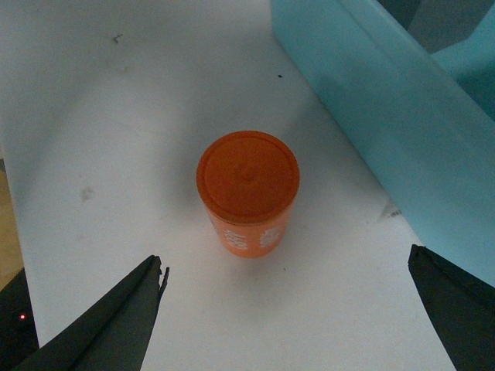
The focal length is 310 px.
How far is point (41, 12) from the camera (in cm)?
29.8
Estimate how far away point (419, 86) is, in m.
0.14
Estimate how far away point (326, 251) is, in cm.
20.0
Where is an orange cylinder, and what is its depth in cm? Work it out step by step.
Location: (248, 170)
Edges: (197, 177), (290, 206)
Size in pixels = √((290 - 197)² + (206 - 177)²) = 97 px
True size ≈ 4.3 cm
Depth = focal length × true size / size in pixels = 310 × 4.3 / 97 = 13.7 cm
